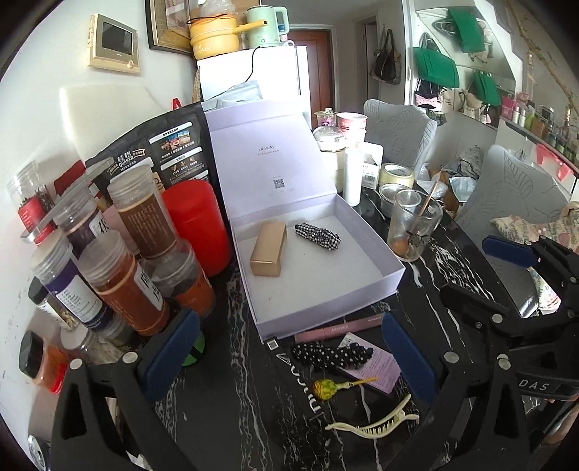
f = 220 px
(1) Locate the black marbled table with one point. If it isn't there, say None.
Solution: <250, 406>
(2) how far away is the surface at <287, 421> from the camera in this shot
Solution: ~0.204 m
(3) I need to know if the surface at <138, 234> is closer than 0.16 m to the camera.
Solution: No
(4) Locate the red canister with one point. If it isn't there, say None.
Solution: <197, 225>
